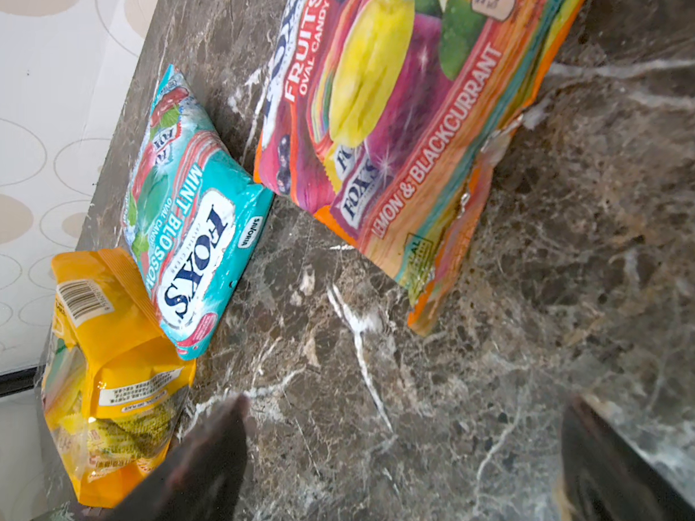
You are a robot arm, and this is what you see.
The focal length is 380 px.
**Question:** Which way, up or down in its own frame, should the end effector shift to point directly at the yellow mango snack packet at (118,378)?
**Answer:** To aim directly at the yellow mango snack packet at (118,378), the end effector must shift, in its own frame, down.

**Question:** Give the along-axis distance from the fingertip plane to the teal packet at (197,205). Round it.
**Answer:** Along the gripper's pointing direction, the teal packet at (197,205) lies ahead of the fingertips by 15 centimetres.

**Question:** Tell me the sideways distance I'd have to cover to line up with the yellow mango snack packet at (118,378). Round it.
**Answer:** The left/right displacement of the yellow mango snack packet at (118,378) relative to the tool tip is 18 centimetres left.

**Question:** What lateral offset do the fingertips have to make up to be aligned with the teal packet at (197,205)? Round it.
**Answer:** Compared with the fingertips, the teal packet at (197,205) sits off to the side by 13 centimetres left.

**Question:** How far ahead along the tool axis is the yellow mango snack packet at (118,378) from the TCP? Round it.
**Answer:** The forward distance from the fingertips along the approach axis to the yellow mango snack packet at (118,378) is 11 centimetres.

